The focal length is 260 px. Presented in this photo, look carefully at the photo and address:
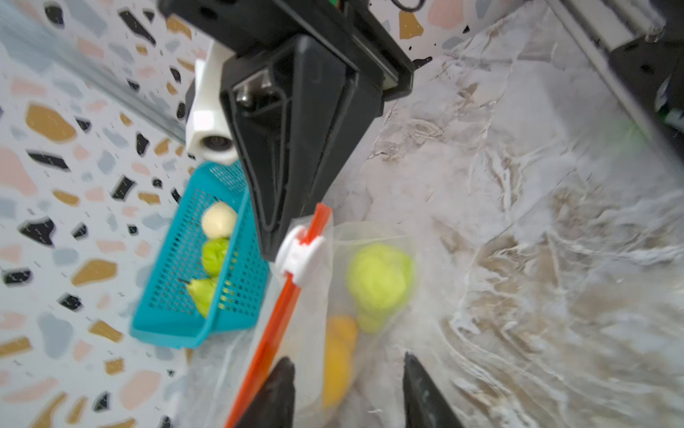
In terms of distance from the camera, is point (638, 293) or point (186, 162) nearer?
point (638, 293)

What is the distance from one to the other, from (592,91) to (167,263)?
721 millimetres

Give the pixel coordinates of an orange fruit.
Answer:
[340,361]

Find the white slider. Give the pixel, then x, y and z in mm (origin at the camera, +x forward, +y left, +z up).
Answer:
(301,256), at (103, 16, -16)

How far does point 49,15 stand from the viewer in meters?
0.48

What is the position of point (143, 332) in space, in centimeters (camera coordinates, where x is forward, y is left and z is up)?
(44.6, 33.3, -18.5)

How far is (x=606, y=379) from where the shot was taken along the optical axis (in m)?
0.20

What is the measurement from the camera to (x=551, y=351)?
22.4cm

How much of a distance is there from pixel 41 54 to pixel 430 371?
0.80 meters

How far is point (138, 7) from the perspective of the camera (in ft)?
1.54

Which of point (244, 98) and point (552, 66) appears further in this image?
point (552, 66)

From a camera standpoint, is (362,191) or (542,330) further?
(362,191)

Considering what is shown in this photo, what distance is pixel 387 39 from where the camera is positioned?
0.398ft

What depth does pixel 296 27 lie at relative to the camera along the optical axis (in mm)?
90

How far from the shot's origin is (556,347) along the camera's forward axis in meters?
0.22

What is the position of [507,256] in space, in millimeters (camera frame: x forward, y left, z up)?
(275, -178, -43)

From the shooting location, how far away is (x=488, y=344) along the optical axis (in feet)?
0.83

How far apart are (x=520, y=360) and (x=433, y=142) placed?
27.9 centimetres

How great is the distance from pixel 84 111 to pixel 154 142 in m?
0.12
